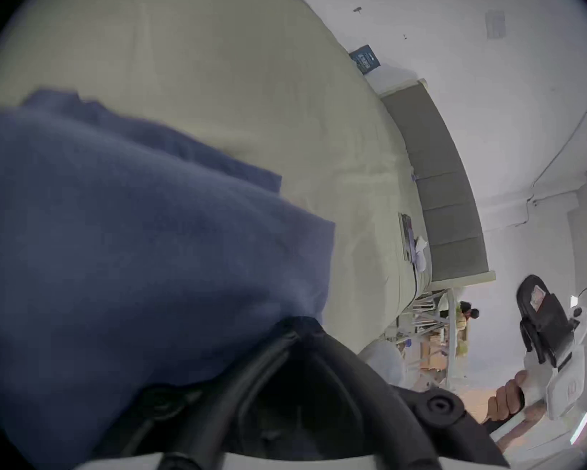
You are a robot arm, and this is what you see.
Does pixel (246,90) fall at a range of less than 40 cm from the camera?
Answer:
yes
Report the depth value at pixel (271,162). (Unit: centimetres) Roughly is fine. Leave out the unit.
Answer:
21
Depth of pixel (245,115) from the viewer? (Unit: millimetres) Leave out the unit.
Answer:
193
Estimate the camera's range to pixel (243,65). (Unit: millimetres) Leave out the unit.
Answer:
203
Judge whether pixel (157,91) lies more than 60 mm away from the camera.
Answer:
yes
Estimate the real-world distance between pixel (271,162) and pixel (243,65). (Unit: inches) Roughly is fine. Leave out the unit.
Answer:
6
